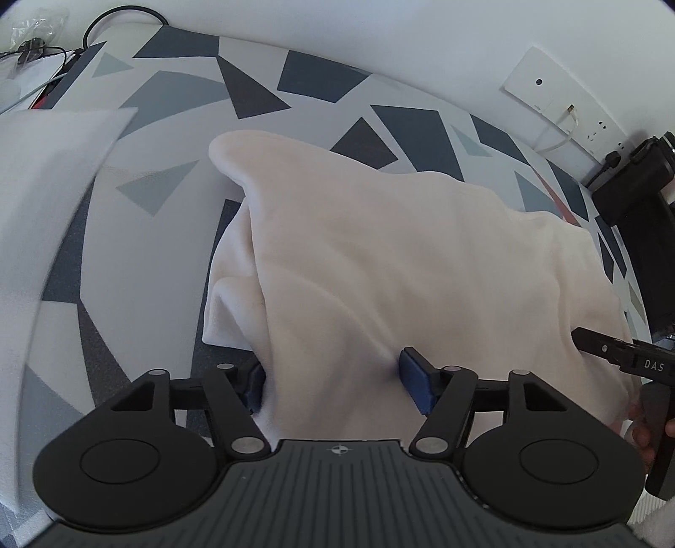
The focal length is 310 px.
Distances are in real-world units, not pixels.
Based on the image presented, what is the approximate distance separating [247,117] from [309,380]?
8.59 inches

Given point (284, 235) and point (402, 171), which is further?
point (402, 171)

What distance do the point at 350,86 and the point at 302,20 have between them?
0.373ft

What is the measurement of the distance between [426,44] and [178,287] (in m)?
0.389

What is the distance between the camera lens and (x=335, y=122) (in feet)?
0.865

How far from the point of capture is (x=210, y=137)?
8.32 inches

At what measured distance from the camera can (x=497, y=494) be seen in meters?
0.042

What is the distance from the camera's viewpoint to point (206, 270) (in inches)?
6.64

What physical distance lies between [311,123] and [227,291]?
7.29 inches

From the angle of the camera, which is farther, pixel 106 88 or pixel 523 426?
pixel 106 88

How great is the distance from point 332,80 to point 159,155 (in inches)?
8.30

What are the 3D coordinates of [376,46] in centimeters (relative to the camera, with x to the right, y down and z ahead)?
(4.8, -29.3, 31.2)

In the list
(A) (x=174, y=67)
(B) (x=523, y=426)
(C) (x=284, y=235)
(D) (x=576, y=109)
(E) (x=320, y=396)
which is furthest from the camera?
(D) (x=576, y=109)

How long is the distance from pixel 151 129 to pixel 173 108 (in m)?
0.032

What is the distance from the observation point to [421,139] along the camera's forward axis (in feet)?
0.976

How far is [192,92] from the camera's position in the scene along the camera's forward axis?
0.751 feet

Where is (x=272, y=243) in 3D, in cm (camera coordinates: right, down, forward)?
(-3.1, -1.7, 14.6)

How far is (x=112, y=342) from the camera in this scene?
133 mm

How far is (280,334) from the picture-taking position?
5.09 inches

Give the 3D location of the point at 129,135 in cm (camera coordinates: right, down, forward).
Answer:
(-16.5, -11.5, 19.0)

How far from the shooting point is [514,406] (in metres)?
0.071

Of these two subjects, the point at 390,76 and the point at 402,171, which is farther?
the point at 390,76

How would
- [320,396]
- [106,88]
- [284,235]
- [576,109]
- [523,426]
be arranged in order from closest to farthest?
1. [523,426]
2. [320,396]
3. [284,235]
4. [106,88]
5. [576,109]
